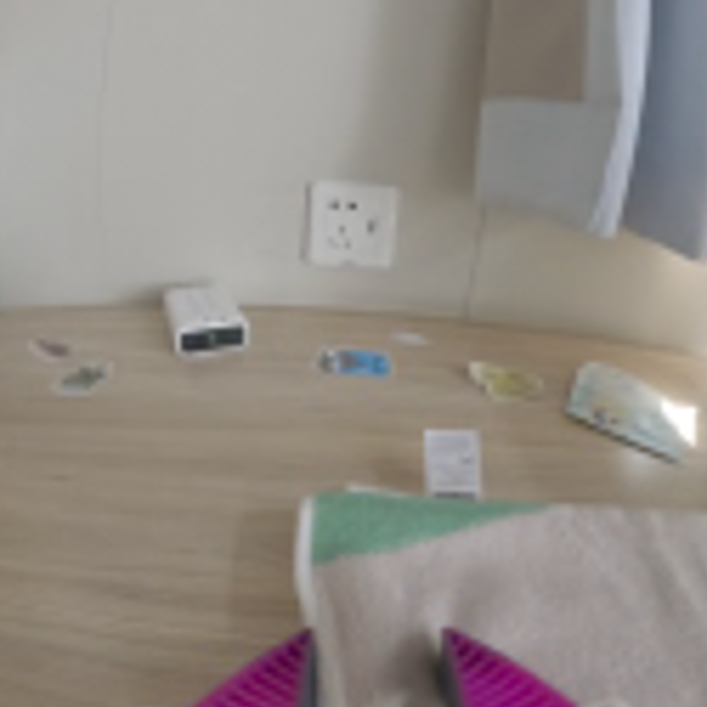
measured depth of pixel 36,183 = 17 inches
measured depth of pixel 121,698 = 6 inches
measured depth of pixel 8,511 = 9 inches
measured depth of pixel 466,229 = 20 inches
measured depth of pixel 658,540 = 9 inches
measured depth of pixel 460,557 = 9 inches
